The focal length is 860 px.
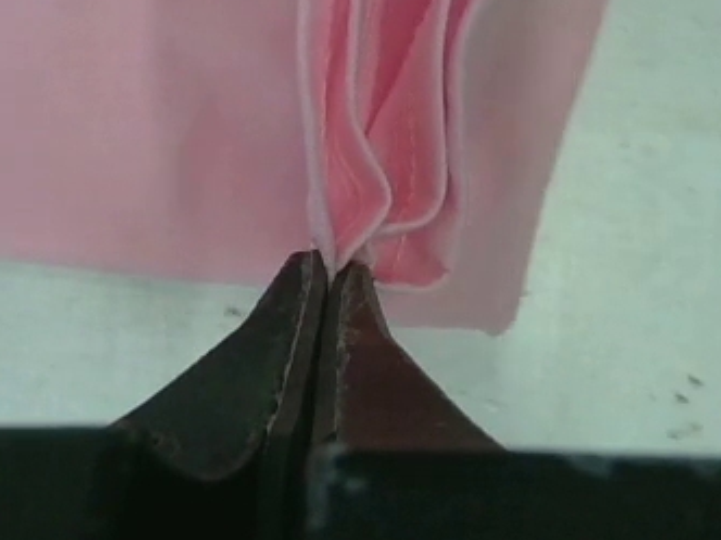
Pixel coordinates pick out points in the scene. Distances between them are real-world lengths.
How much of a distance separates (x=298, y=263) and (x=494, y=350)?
15.4 cm

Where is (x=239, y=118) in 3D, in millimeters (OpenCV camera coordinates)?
(-38, -48, 264)

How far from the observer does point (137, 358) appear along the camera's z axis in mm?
274

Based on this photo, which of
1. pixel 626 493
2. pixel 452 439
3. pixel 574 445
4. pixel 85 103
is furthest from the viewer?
pixel 574 445

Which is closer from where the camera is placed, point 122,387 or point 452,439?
point 452,439

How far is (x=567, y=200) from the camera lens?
10.87 inches

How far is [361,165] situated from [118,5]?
0.14 metres

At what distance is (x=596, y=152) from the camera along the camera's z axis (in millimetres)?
274

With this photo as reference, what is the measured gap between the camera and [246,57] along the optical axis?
0.26 meters

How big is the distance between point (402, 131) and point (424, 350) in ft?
0.39

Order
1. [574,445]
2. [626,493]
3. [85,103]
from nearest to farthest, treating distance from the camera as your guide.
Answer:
[626,493], [85,103], [574,445]

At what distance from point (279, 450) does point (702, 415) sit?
25.1cm

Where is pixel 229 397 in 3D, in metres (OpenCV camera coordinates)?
(-0.013, 0.013, 0.088)

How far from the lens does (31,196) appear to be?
10.37 inches

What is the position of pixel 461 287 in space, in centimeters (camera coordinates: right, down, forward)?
(3.2, 0.5, 27.6)

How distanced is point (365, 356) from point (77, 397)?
0.653ft

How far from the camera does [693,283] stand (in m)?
0.28

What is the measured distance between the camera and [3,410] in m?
0.27

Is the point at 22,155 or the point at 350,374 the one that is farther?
the point at 22,155

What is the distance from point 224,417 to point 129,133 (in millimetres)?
197

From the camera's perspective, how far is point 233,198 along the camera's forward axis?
268mm

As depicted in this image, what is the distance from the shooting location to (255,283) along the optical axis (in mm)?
273

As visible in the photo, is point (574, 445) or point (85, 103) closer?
point (85, 103)
